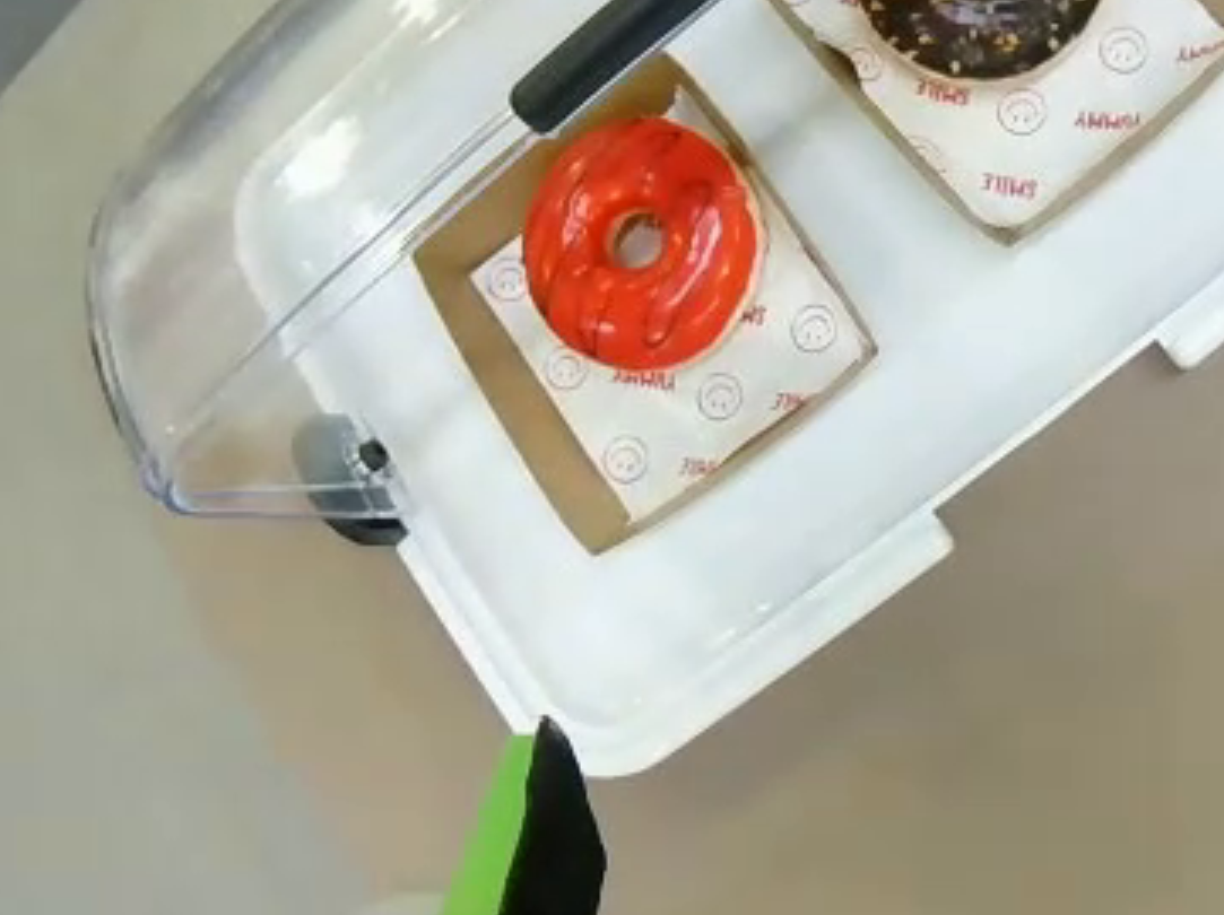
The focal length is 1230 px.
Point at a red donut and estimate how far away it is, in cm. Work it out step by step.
Pixel: (642, 228)
Opposite edges: (588, 355), (697, 137)
Span in the image = √((697 − 588)² + (355 − 137)²) = 244 px
True span ≈ 8.9 cm
Depth = focal length × true span ÷ span in the image = 1230 × 8.9 ÷ 244 = 44.9 cm
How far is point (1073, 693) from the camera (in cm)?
43.4
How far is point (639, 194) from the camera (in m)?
0.443
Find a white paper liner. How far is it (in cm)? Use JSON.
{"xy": [1012, 144], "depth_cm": 44.2}
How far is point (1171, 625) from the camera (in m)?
0.428
